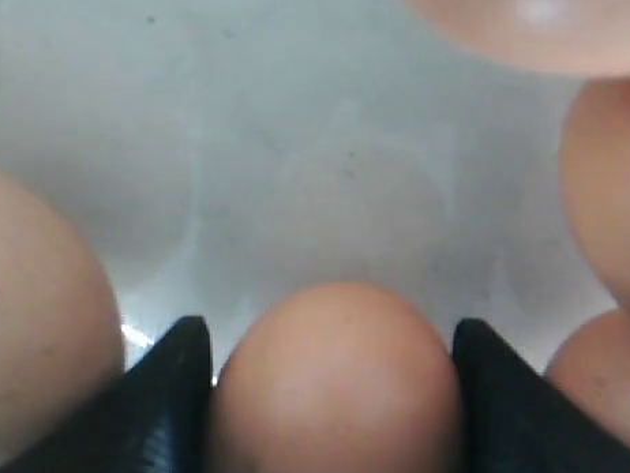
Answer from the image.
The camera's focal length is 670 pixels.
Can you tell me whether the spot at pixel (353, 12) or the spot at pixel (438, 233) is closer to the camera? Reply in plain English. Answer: the spot at pixel (353, 12)
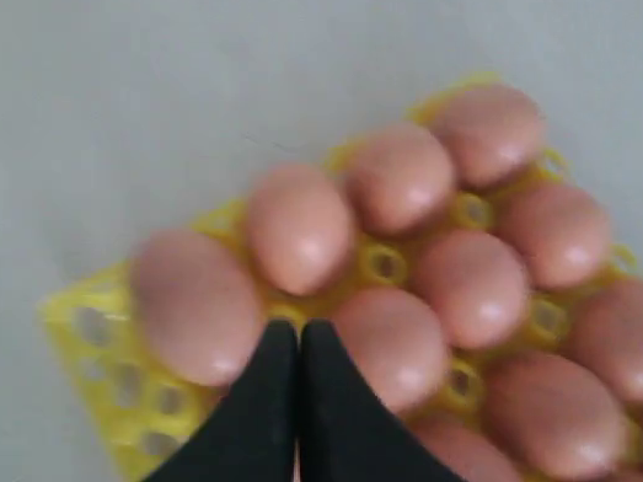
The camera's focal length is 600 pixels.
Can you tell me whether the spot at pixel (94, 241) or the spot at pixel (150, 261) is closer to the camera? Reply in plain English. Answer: the spot at pixel (150, 261)
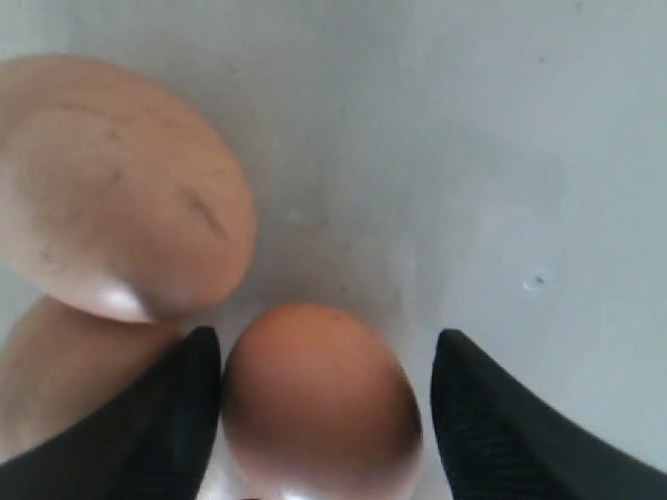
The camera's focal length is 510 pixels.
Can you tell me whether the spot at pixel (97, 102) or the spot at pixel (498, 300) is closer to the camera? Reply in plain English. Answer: the spot at pixel (97, 102)
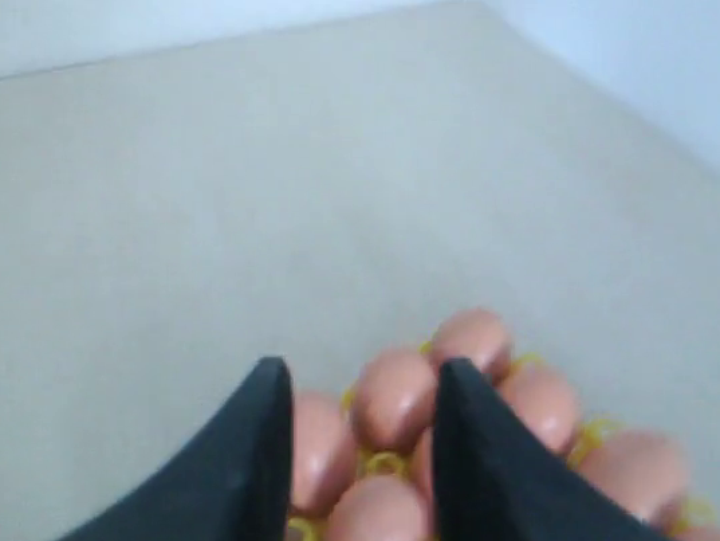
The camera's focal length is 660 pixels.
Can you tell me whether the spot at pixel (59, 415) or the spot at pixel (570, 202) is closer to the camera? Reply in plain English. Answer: the spot at pixel (59, 415)
